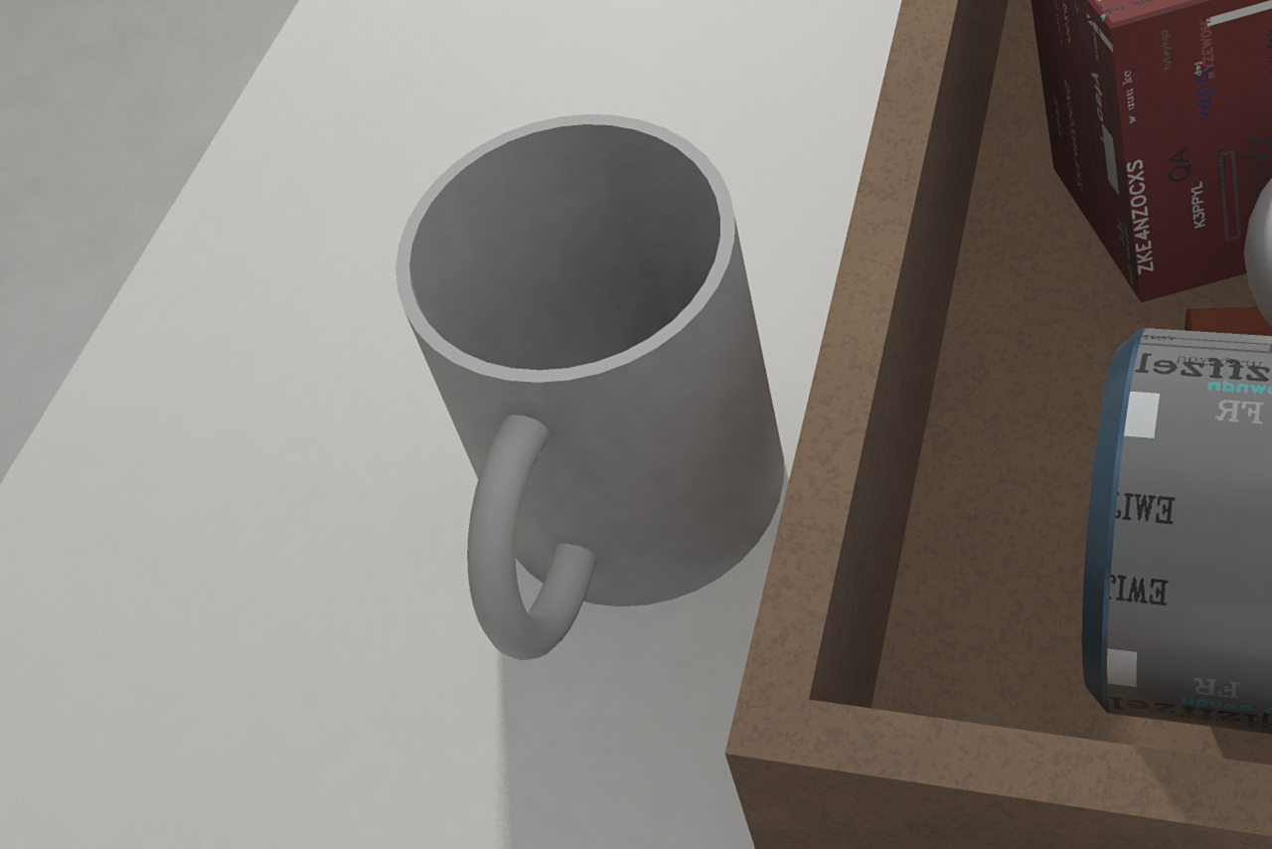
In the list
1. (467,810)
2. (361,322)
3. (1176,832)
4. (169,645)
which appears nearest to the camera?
(1176,832)

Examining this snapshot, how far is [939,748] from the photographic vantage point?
34.7 centimetres

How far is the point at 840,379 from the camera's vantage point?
0.396 meters

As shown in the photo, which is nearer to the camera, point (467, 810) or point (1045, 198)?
point (467, 810)

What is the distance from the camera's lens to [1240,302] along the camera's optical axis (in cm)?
47.7

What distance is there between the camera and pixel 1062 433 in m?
0.465

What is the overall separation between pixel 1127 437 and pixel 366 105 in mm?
301

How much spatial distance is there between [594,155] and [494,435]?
6.9 cm

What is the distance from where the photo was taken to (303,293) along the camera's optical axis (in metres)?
0.537

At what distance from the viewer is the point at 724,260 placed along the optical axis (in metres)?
0.398

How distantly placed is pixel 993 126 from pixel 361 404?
0.184 meters

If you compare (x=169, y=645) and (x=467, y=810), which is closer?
(x=467, y=810)

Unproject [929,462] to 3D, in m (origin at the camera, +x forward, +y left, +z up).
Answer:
(0.467, -0.070, -0.009)

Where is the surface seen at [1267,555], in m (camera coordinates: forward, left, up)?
(0.332, -0.108, -0.022)

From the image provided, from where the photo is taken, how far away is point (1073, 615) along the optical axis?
17.20 inches

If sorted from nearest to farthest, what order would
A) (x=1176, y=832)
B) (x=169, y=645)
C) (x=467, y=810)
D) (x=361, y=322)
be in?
(x=1176, y=832), (x=467, y=810), (x=169, y=645), (x=361, y=322)

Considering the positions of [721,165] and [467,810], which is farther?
[721,165]

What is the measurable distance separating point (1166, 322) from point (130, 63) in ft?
4.685

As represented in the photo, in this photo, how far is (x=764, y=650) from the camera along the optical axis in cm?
36.4

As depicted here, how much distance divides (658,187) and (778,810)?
0.145m

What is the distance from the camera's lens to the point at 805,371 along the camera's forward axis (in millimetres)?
492

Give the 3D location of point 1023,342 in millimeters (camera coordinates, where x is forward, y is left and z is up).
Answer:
(482, -96, 20)

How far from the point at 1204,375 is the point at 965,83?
15.2 centimetres
